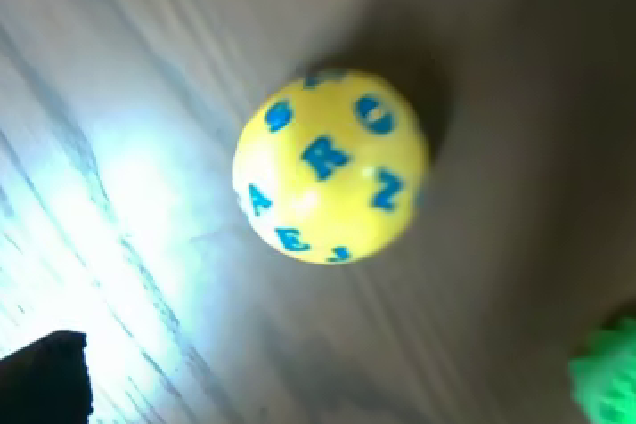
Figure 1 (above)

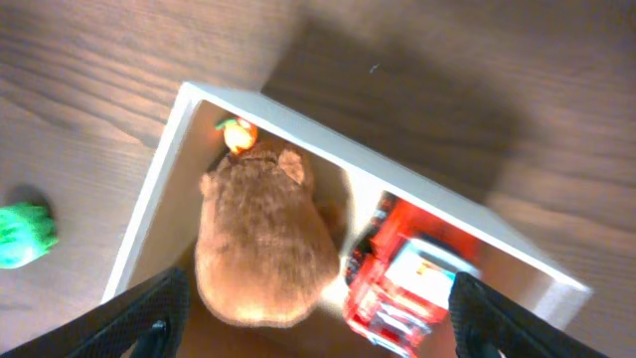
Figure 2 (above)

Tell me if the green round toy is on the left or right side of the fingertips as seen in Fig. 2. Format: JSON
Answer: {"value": "left"}
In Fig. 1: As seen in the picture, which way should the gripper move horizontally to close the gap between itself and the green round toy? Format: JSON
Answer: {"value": "right"}
